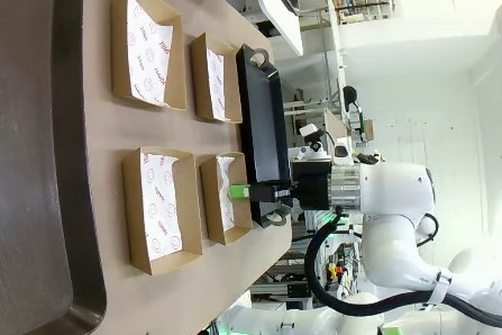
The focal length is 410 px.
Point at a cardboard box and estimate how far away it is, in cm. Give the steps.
Pixel: (183, 168)
Endpoints: (157, 147), (168, 271)
Size in the image = √((168 − 157)² + (271 − 147)²) = 124 px
Real size ≈ 15.7 cm
Distance from the camera = focal length × real size ÷ size in the image = 410 × 15.7 ÷ 124 = 51.9 cm
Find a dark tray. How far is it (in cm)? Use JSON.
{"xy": [11, 272], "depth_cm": 27.2}
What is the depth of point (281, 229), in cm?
104.3
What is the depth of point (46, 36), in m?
0.312
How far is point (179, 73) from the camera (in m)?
0.526
